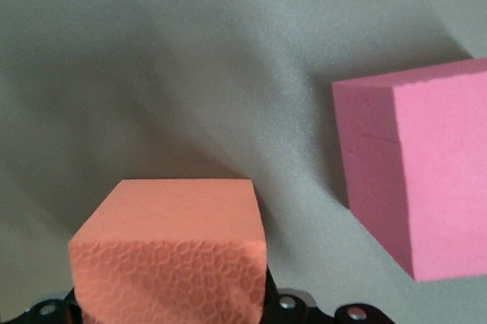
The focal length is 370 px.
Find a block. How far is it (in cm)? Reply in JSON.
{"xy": [168, 258], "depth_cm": 10.5}
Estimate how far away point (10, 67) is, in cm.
16.4
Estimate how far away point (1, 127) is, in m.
0.168
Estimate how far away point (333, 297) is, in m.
0.171
